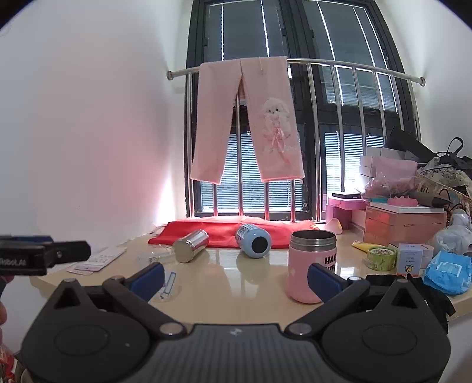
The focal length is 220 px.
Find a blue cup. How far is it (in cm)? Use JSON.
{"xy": [254, 241], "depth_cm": 58.0}
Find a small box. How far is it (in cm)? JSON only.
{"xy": [411, 255], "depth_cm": 34.9}
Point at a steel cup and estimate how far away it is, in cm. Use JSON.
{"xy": [190, 242], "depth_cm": 57.3}
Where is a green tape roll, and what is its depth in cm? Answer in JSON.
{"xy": [382, 258], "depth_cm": 42.4}
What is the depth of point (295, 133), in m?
0.942
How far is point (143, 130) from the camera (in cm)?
88.9
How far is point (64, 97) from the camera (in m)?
0.422
